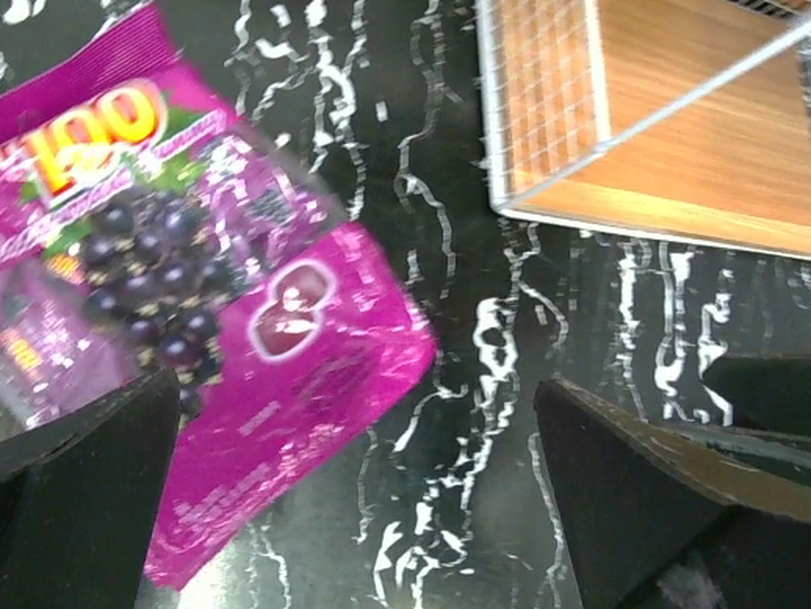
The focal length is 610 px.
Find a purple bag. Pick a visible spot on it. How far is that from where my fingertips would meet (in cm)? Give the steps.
Where the fingertips would meet: at (360, 393), depth ≈ 14.9 cm
Purple bag: at (100, 229), depth ≈ 20.0 cm
Forward = object depth − fingertip depth = 20.0 − 14.9 = 5.1 cm
Right of the fingertips ≈ -8.6 cm
Down from the fingertips ≈ -4.7 cm
Straight-line distance = √(forward² + right² + down²) = √(5.1² + (-8.6)² + (-4.7)²) = 11.0 cm
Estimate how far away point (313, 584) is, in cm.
26.2
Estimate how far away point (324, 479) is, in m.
0.272
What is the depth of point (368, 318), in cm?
22.5
